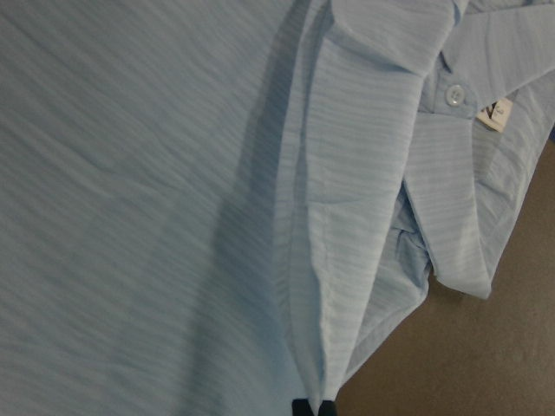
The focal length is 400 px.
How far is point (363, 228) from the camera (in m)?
0.176
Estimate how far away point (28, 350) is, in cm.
14.8
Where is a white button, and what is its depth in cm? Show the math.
Pixel: (455, 91)
Edge pixels: (455, 84), (455, 106)
Size in pixels = 106 - 84 = 22 px
Actual size: about 1.3 cm
Depth = focal length * actual size / size in pixels = 400 * 1.3 / 22 = 23.6 cm
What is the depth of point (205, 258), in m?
0.176
